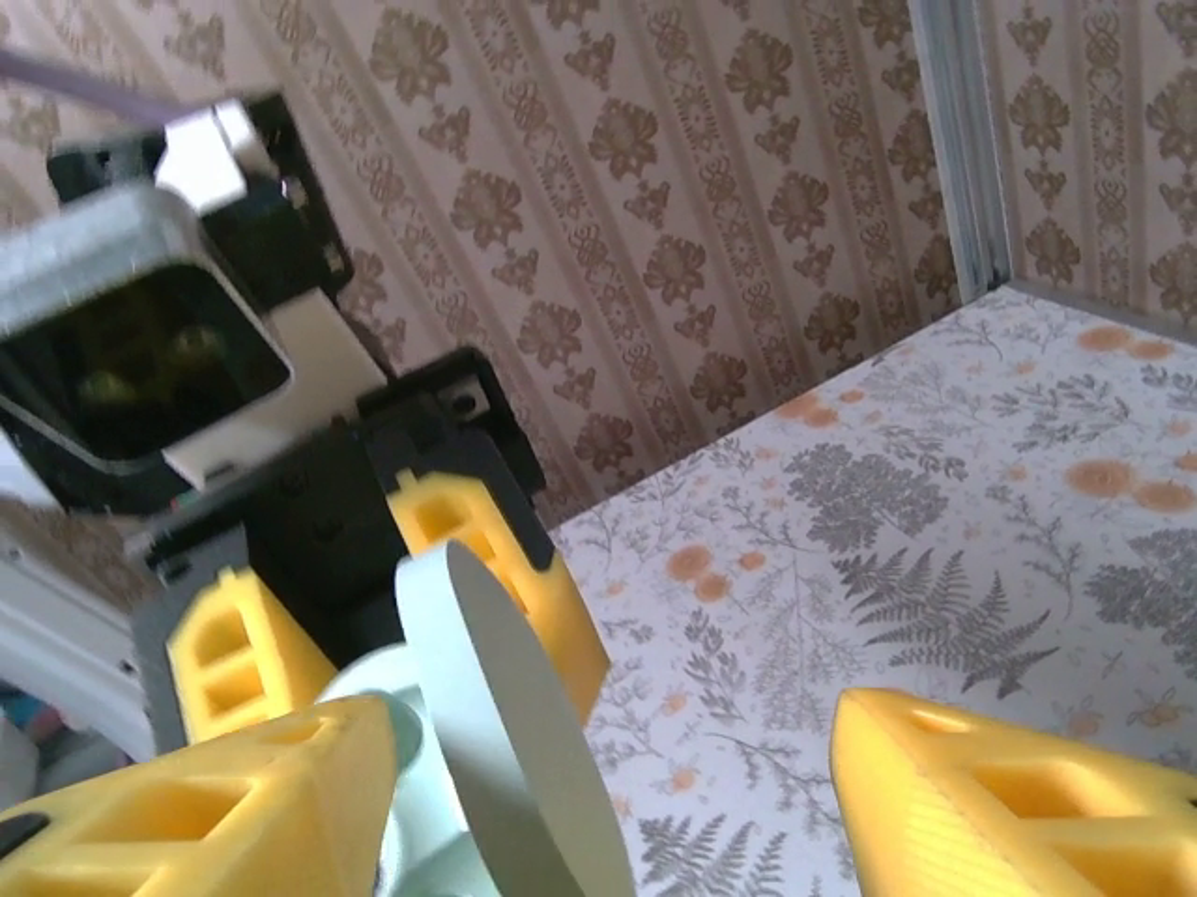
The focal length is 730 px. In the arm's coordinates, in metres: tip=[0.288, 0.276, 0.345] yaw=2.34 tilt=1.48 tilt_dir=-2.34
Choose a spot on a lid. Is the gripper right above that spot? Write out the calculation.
Lid: at (507, 729)
Going straight down, the gripper lands: below the picture
Offset right in the picture ≈ -0.010 m
Offset up in the picture ≈ -0.004 m
Picture right, in the arm's axes = (cos(yaw), sin(yaw)) = (cos(2.34), sin(2.34)) = (-0.696, 0.718)
Picture up, in the arm's axes = (-sin(yaw), cos(yaw)) = (-0.718, -0.696)
Move = offset right * picture right + offset up * picture up = -0.010 * (-0.696, 0.718) + (-0.004) * (-0.718, -0.696) = (0.010, -0.004) m
Goal = tip + move = (0.288, 0.276) + (0.010, -0.004) = (0.298, 0.272) m
Length of the move = sqrt(0.010^2 + (-0.004)^2) = 0.011 m
Lined up (within 0.02 m)? 0.011 < 0.02, so yes
